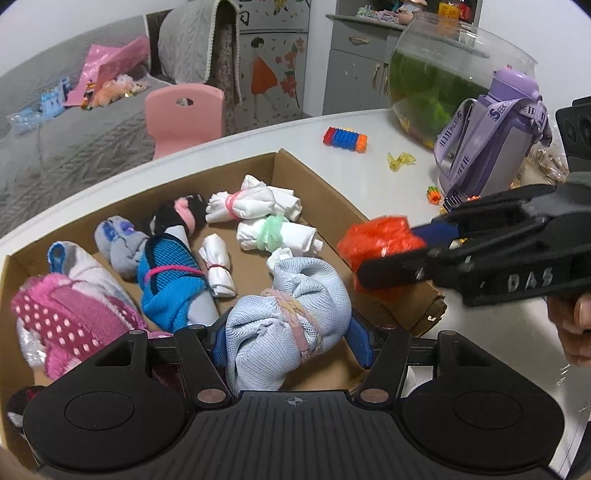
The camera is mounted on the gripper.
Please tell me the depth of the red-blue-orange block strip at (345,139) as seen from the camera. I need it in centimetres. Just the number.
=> 39.2
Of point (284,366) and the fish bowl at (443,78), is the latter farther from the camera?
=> Yes
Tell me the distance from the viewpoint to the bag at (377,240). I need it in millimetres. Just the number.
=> 150
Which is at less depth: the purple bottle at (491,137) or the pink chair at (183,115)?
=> purple bottle
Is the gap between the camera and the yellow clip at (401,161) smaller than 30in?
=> Yes
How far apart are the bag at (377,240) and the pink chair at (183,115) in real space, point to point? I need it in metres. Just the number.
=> 0.738
